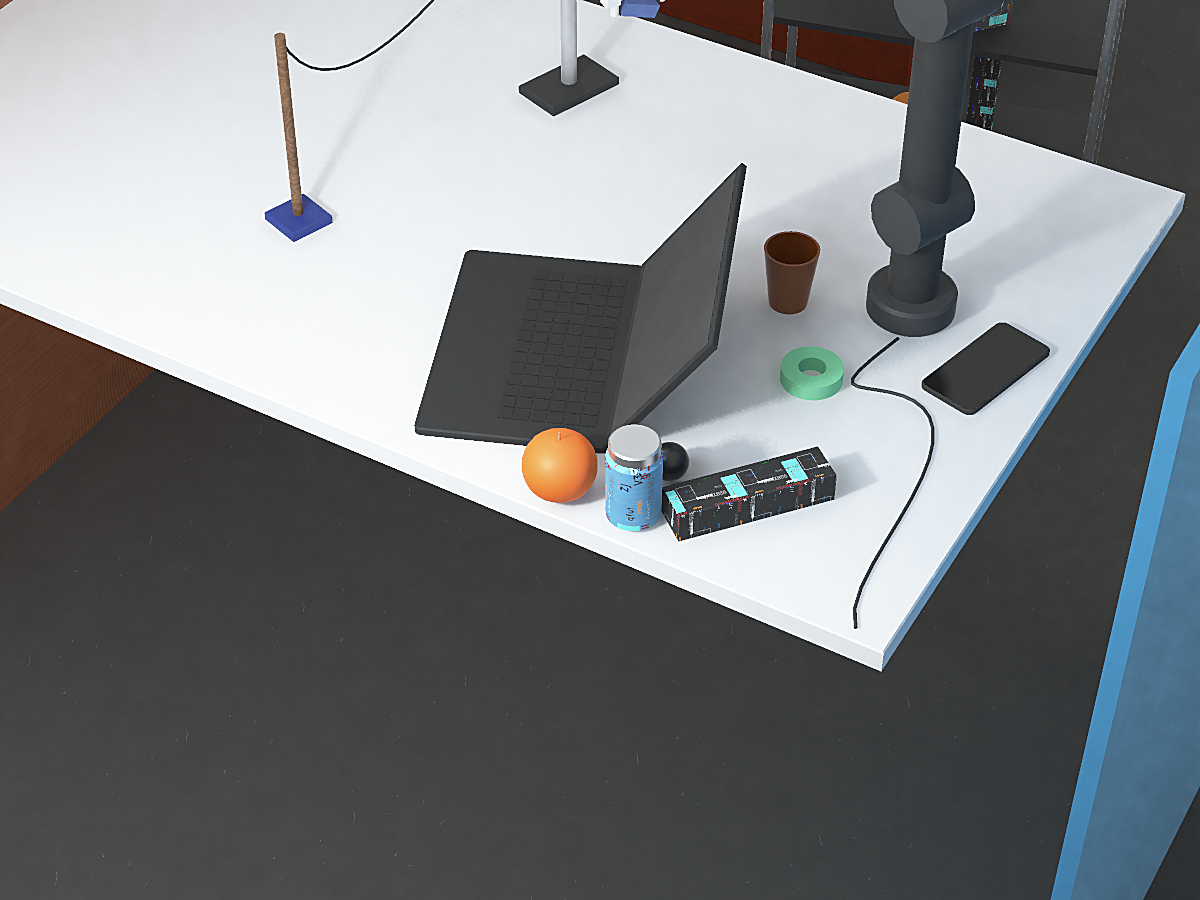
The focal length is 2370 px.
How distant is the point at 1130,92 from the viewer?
4511 mm

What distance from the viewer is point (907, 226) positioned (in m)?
2.654

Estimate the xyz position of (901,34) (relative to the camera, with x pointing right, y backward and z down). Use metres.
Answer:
(0.481, -3.770, -0.662)

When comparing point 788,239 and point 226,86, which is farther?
point 226,86

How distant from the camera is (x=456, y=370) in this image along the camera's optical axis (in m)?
2.692

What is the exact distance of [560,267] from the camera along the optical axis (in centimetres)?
282.8

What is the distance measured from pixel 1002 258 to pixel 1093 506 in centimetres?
93.1

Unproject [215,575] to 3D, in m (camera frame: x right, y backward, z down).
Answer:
(-0.581, -3.574, 0.190)

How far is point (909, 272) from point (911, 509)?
1.040 feet

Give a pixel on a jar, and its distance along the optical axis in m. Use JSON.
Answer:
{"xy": [634, 478], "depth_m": 2.461}

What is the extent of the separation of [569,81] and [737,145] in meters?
0.245

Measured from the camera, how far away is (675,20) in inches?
184.41

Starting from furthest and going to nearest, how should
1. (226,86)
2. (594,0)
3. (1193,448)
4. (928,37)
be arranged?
(594,0)
(226,86)
(928,37)
(1193,448)

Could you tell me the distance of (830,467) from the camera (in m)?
2.541

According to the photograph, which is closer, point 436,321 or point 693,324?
point 693,324

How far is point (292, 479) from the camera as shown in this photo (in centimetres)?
372.7

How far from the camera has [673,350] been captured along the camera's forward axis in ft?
8.431

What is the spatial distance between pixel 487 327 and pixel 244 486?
42.39 inches
